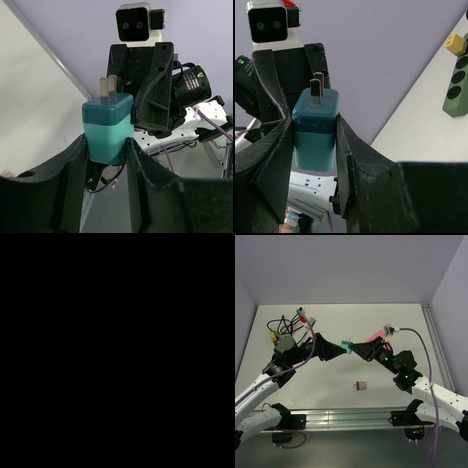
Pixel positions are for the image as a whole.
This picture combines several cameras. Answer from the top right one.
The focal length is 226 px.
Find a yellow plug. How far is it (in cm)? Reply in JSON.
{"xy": [455, 44], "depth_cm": 55.8}
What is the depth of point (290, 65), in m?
0.246
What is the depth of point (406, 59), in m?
0.761
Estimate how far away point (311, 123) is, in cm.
13.0
